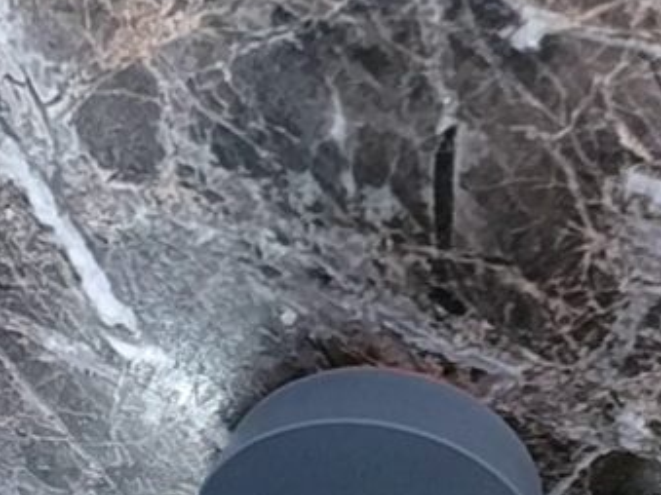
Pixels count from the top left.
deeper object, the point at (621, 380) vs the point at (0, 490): the point at (0, 490)
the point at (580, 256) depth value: 8.8 centimetres
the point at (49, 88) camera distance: 9.9 centimetres
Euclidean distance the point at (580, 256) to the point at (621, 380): 2.1 centimetres
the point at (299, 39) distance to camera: 8.9 centimetres
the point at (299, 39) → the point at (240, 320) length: 4.2 centimetres
